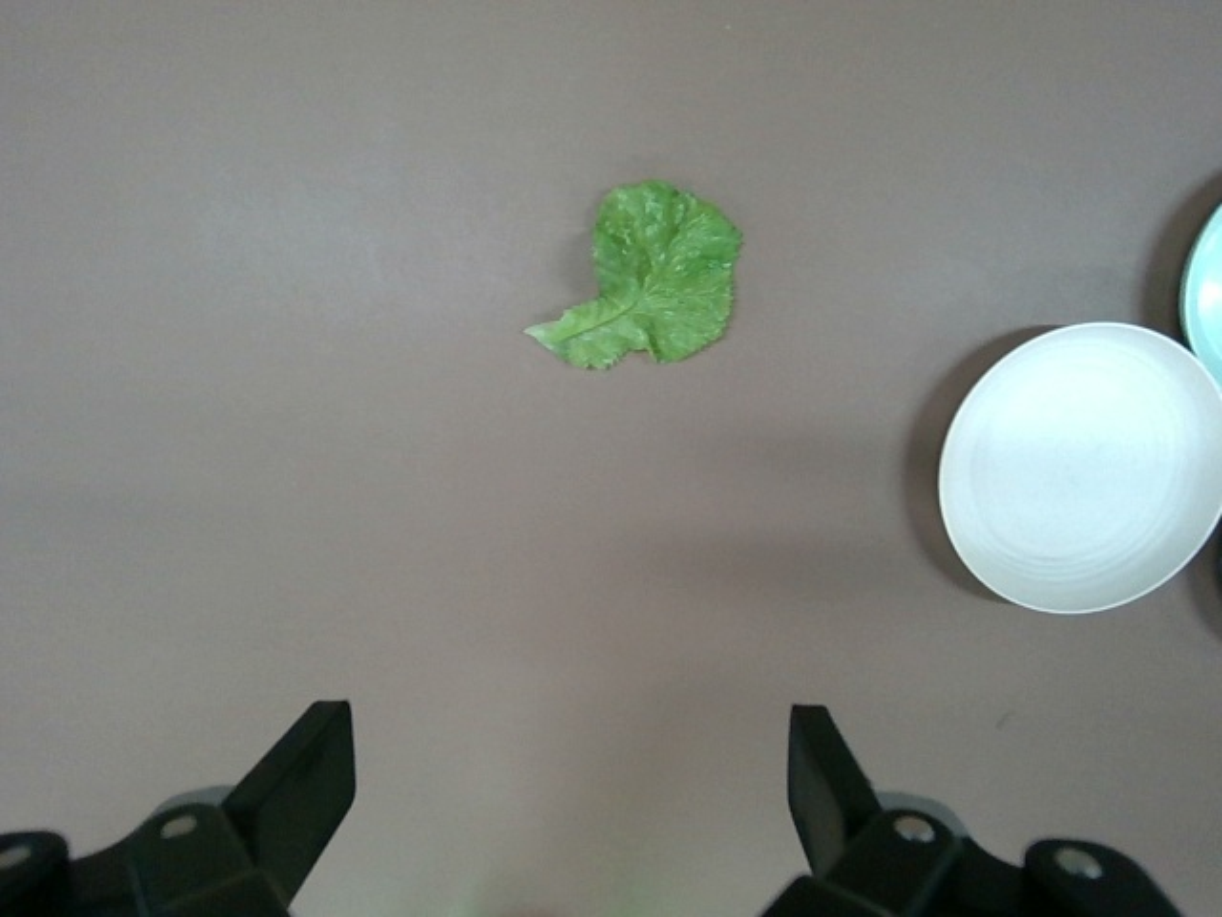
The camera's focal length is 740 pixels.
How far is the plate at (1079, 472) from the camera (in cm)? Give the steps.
Physical size ~ 22.2 cm
Edges: (1080, 325), (1080, 612)
Size in the image = 612 - 325 = 287 px
Distance from the camera = focal length * physical size / size in the image = 740 * 22.2 / 287 = 57.2 cm
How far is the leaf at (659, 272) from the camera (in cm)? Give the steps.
Physical size ~ 14.1 cm
Edges: (604, 367), (701, 201)
Size in the image = sqrt((701 - 604)**2 + (367 - 201)**2) = 192 px
Distance from the camera = focal length * physical size / size in the image = 740 * 14.1 / 192 = 54.3 cm
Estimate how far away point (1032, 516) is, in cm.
58.1
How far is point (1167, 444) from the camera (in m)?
0.569
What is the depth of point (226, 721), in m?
0.619
